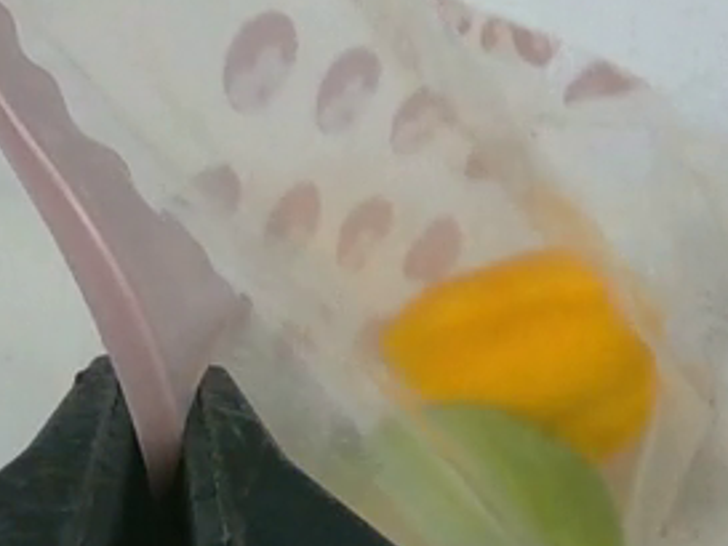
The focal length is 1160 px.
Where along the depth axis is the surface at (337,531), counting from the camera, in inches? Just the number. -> 3.5
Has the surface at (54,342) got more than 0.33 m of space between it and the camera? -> Yes.
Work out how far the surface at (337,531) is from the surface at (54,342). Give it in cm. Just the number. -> 47.3
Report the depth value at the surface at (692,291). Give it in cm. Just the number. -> 43.8
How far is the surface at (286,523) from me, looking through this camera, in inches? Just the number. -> 3.6
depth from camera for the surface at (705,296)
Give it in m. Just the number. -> 0.437
